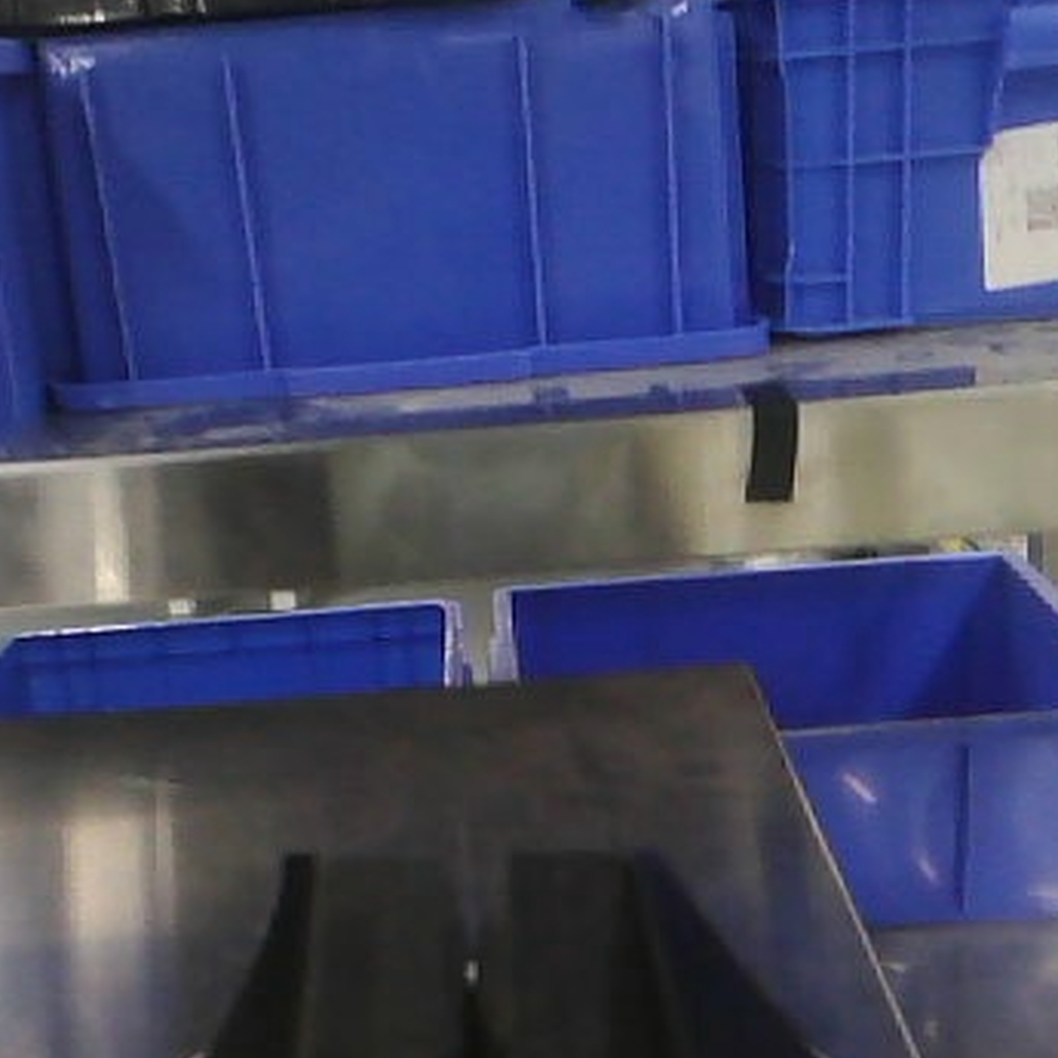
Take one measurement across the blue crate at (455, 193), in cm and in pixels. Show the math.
Actual size: about 31.0 cm
Edge pixels: (69, 228), (738, 168)
Apparent size = sqrt((738 - 69)^2 + (228 - 168)^2) = 672 px
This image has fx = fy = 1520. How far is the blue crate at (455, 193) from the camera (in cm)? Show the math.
Distance = focal length * actual size / apparent size = 1520 * 31.0 / 672 = 70.1 cm
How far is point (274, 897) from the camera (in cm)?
47.0
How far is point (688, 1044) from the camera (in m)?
0.094
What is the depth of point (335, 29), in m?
0.679
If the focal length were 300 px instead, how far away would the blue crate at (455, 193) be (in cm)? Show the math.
Distance = focal length * actual size / apparent size = 300 * 31.0 / 672 = 13.8 cm
